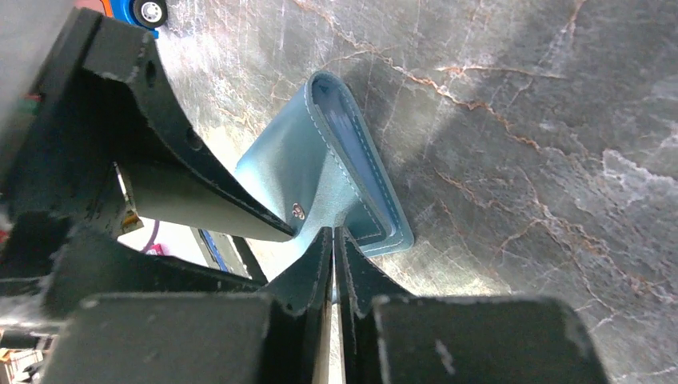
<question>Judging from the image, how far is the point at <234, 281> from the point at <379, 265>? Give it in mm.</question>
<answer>66mm</answer>
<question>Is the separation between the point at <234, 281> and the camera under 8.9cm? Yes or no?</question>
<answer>No</answer>
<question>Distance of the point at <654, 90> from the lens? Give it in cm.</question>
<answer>7.1cm</answer>
